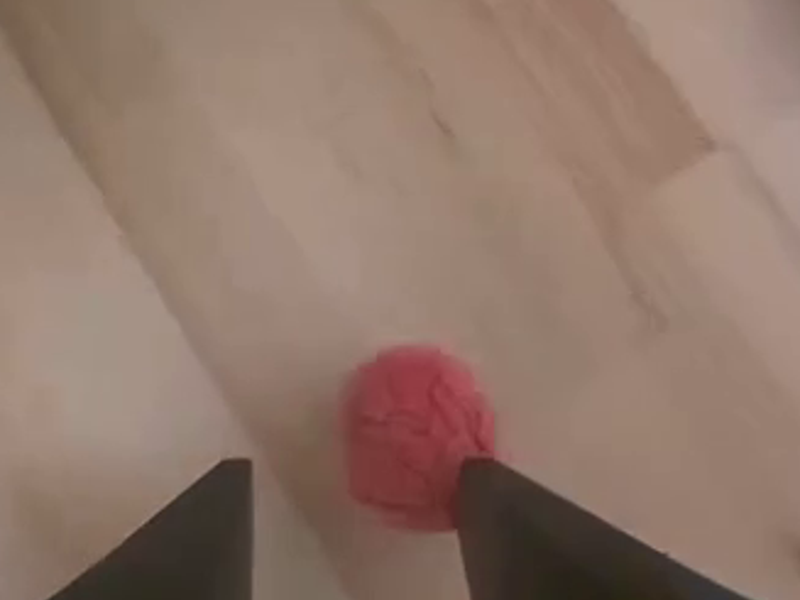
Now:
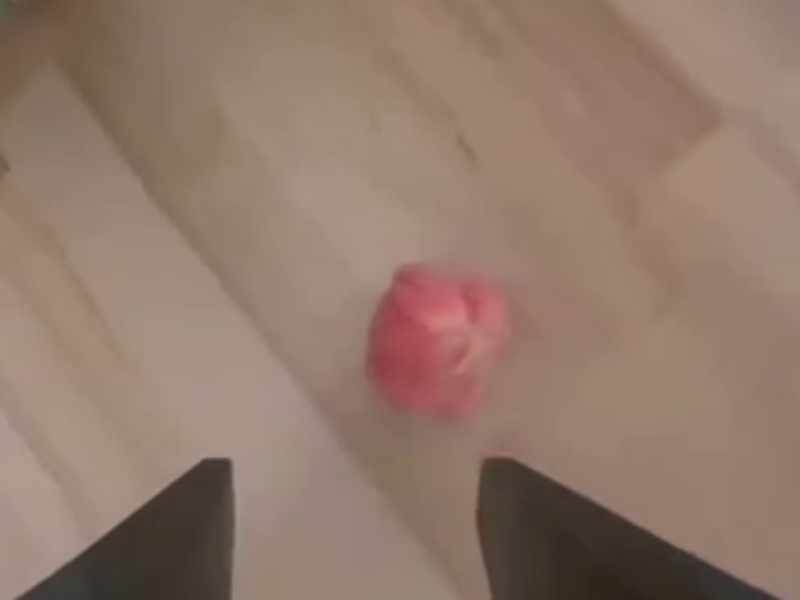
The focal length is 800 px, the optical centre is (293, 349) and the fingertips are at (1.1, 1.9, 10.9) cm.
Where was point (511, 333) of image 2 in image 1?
[480, 344]
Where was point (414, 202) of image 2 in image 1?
[382, 182]
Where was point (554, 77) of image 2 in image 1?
[547, 68]
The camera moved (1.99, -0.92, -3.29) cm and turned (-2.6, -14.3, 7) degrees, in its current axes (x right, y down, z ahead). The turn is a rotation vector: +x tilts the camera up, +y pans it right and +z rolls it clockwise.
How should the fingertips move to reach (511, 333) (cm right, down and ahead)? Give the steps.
In image 1: (480, 344)
Lens distortion: small
Without the rotation = (480, 344) rotated by (2.6, 14.3, -7) degrees = (704, 267)
Parallax in x = 704 − 511 = 193 px
Pixels from centre = 704 − 293 = 411 px
Depth = (focal length × move right − pixels from centre × move ahead) ÷ parallax = (800 × 1.99 − 411 × (-3.29)) ÷ 193 = (1592 − (-1352.19)) ÷ 193 = 2944.19 ÷ 193 = 15.3 cm
Right of the camera = (x − centre x) × depth ÷ focal length = (511 − 293) × 15.3 ÷ 800 = 4.2 cm
Down from the camera = (y − centre y) × depth ÷ focal length = (333 − 349) × 15.3 ÷ 800 = -0.3 cm
From the fingertips = (right, down, depth) − fingertips = (4.2, -0.3, 15.3) − (1.1, 1.9, 10.9) = (3.1, -2.2, 4.4) cm
If I closed now, would that point be between the fingertips? no
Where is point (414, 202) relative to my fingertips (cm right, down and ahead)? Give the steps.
In image 1: (382, 182)
Lens distortion: small
Without the rotation = (382, 182) rotated by (2.6, 14.3, -7) degrees = (571, 109)
Parallax in x = 571 − 414 = 157 px
Pixels from centre = 571 − 293 = 278 px
Depth = (focal length × move right − pixels from centre × move ahead) ÷ parallax = (800 × 1.99 − 278 × (-3.29)) ÷ 157 = (1592 − (-914.62)) ÷ 157 = 2506.62 ÷ 157 = 16.0 cm
Right of the camera = (x − centre x) × depth ÷ focal length = (414 − 293) × 16.0 ÷ 800 = 2.4 cm
Down from the camera = (y − centre y) × depth ÷ focal length = (202 − 349) × 16.0 ÷ 800 = -2.9 cm
From the fingertips = (right, down, depth) − fingertips = (2.4, -2.9, 16.0) − (1.1, 1.9, 10.9) = (1.3, -4.8, 5.1) cm
If I closed now, would that point be between the fingertips? no
